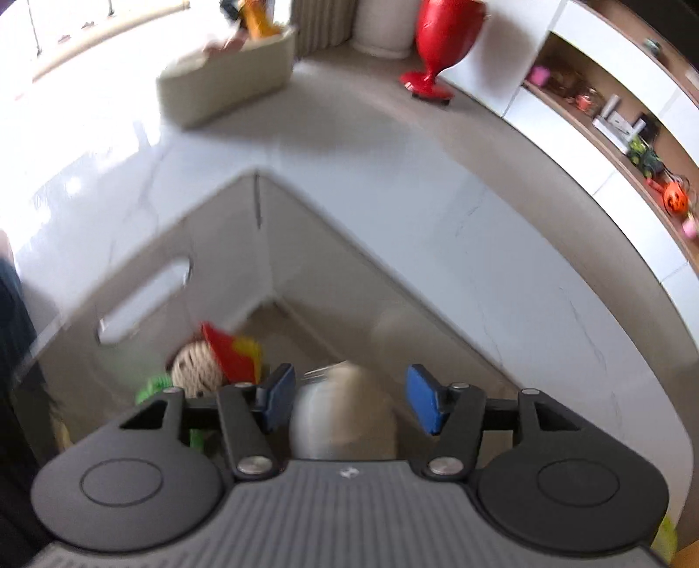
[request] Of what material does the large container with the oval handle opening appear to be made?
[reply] Plastic
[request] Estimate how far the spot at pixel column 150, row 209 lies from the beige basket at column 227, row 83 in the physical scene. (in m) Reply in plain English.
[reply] Estimated: 0.184 m.
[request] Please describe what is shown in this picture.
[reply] A black gripper with blue fingertips is positioned over a greyish-beige bin containing a colourful toy-like item and a pale rounded object, with a smaller cream bin, a glossy red object and a shelf of assorted items in the background.
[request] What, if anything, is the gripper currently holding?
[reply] Nothing
